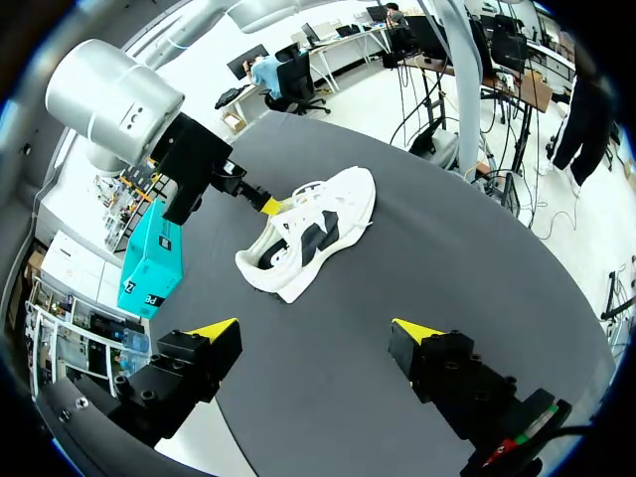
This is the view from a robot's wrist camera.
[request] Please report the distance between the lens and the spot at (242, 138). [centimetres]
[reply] 91.0 cm
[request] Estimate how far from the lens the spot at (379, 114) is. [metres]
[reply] 1.812 m
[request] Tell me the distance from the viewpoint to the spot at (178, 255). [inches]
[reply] 24.6 in
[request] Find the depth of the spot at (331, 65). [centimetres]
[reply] 271.5 cm
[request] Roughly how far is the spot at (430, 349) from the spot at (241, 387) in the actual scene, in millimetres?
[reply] 396 mm
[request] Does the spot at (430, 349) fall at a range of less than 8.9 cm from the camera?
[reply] yes
